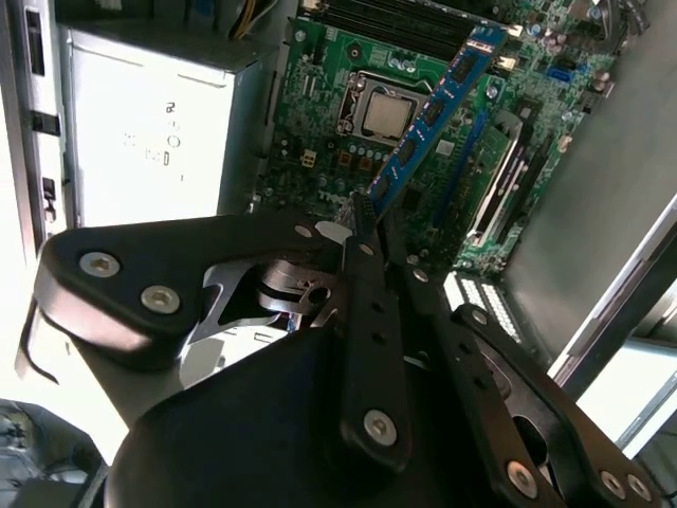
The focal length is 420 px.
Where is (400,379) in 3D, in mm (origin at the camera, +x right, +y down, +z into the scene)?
(12, 24, 78)

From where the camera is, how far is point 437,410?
3.33 inches

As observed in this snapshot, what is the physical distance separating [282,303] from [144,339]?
0.048 metres

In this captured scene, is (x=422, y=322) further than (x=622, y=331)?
No

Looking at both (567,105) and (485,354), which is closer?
(485,354)

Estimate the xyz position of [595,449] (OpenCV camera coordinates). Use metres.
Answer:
(0.054, 0.042, 0.087)

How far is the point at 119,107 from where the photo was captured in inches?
8.16

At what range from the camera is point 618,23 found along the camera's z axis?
0.260 m

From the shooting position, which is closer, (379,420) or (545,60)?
(379,420)

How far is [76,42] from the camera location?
0.193m

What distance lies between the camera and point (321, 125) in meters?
0.350

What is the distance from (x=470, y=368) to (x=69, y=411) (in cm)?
8.1

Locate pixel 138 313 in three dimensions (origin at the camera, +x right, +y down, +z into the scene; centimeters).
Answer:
(-3.3, 1.1, 7.0)

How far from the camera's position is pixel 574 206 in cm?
33.1

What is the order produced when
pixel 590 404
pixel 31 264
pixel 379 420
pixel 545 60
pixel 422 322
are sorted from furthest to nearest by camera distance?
pixel 590 404
pixel 545 60
pixel 31 264
pixel 422 322
pixel 379 420

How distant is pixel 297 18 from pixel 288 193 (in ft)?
0.462

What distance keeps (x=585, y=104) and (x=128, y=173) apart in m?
0.334

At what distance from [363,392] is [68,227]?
22.8cm

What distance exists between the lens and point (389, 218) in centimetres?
16.2

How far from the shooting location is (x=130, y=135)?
0.214 meters

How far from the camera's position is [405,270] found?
127mm

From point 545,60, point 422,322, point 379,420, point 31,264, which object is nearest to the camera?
point 379,420

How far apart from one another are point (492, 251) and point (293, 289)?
1.088 feet
